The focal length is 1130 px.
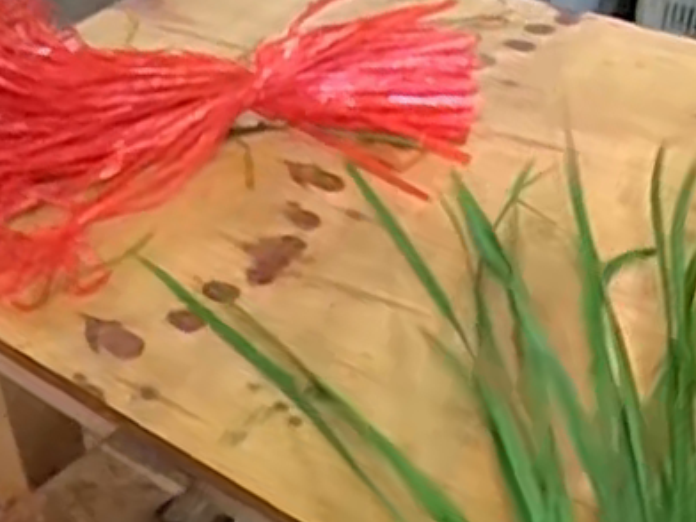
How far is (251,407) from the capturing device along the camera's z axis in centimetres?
49.2

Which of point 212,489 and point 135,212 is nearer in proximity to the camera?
point 212,489

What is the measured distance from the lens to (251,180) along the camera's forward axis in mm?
640

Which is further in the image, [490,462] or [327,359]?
[327,359]

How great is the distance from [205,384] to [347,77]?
23.9cm

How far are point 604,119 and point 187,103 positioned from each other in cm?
25.0

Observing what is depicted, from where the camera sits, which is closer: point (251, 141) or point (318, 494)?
point (318, 494)

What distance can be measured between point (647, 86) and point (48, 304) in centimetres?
39.3

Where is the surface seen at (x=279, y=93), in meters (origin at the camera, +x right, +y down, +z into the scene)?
(-0.040, -0.099, 0.667)

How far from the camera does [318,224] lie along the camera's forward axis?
60.5cm

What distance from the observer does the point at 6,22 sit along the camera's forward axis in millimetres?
679

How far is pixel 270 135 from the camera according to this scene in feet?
2.200

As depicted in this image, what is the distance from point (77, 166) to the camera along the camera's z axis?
62.8 cm

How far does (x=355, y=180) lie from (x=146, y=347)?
0.556 feet

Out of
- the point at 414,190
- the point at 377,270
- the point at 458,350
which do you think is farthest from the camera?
the point at 414,190

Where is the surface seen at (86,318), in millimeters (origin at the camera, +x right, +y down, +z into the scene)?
(-127, 28, 543)

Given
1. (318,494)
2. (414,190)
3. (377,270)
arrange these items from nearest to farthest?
(318,494)
(377,270)
(414,190)

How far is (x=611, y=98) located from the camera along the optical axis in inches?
27.83

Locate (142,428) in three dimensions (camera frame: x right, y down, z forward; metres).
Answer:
(-0.089, 0.073, 0.490)

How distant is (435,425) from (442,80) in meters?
0.258

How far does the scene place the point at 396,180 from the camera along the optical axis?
635 mm

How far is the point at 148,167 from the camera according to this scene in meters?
0.623

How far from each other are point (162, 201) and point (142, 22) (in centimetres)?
24.5
